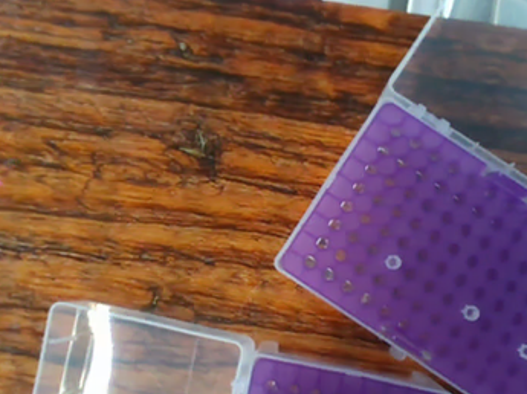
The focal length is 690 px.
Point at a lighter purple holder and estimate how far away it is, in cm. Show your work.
Position in the image: (430, 248)
Edges: (402, 350), (515, 181)
Apparent size = √((515 - 402)² + (350 - 181)²) = 203 px
Actual size ≈ 8.0 cm
Depth = focal length · actual size / apparent size = 690 · 8.0 / 203 = 27.2 cm
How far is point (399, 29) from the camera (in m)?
0.317
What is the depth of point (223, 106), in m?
0.316
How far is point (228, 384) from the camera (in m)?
0.311
